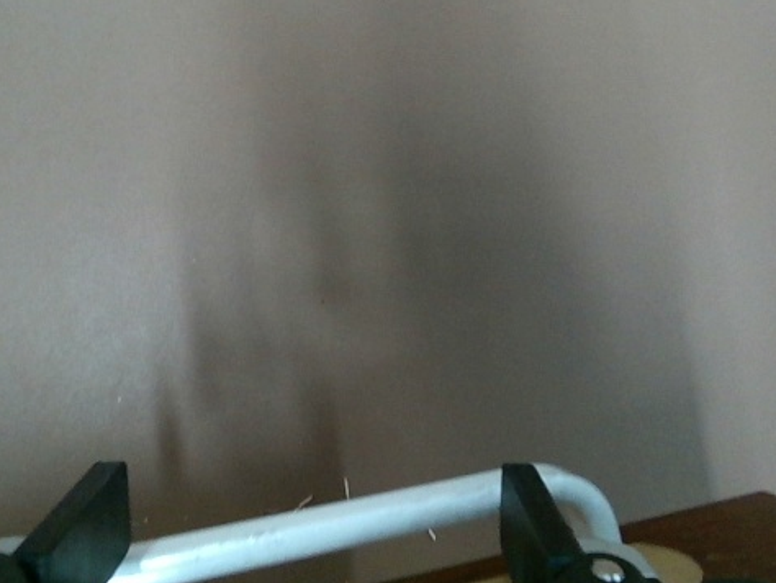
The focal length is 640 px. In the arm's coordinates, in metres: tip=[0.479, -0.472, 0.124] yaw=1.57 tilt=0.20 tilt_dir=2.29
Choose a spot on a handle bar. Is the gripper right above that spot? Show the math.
Handle bar: pixel (351, 528)
Spot straight below the gripper: (291, 386)
Error right in the image ≈ 0.008 m
Error up in the image ≈ -0.010 m
Image right, in the arm's axes = (cos(yaw), sin(yaw)) = (cos(1.57), sin(1.57)) = (0.001, 1.000)
Image up, in the arm's axes = (-sin(yaw), cos(yaw)) = (-1.000, 0.001)
Move = error right × image right + error up × image up = 0.008 × (0.001, 1.000) + (-0.010) × (-1.000, 0.001) = (0.010, 0.008) m
New position = tip + move = (0.479, -0.472) + (0.010, 0.008) = (0.489, -0.464) m
Length of the move = √(0.010² + 0.008²) = 0.013 m
Lined up (within 0.02 m)? 0.013 < 0.02, so yes
